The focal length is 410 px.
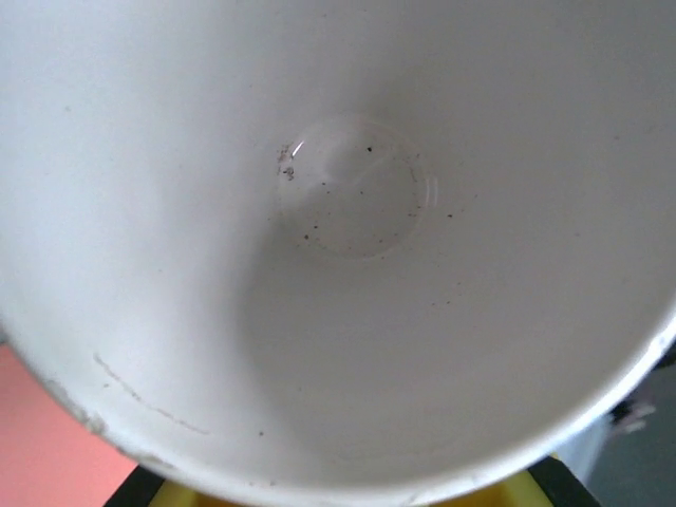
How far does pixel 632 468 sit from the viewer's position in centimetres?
46.4

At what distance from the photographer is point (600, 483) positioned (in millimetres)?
437

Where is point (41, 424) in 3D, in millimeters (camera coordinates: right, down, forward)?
(-198, 112, 268)

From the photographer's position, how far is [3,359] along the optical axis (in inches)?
10.79

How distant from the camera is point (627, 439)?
479mm

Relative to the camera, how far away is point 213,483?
0.048m

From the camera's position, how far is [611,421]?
0.479 m

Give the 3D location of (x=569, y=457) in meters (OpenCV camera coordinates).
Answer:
(0.242, 0.216, 0.432)

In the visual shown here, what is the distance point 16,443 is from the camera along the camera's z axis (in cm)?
25.9

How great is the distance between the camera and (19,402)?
0.880 ft

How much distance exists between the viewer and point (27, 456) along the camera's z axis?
259 mm

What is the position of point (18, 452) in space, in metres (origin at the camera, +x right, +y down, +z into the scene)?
(-0.204, 0.125, 0.258)
